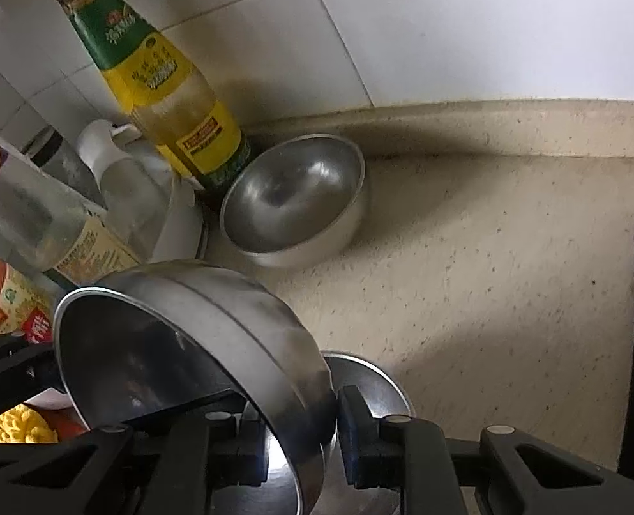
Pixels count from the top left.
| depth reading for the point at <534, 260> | 26.4 centimetres. |
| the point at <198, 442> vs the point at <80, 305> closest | The point at <198, 442>. |
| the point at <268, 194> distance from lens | 37.8 centimetres. |
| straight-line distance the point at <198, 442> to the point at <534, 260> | 24.0 centimetres. |
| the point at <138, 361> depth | 17.5 centimetres. |
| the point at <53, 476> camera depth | 6.8 centimetres. |
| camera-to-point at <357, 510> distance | 20.3 centimetres. |
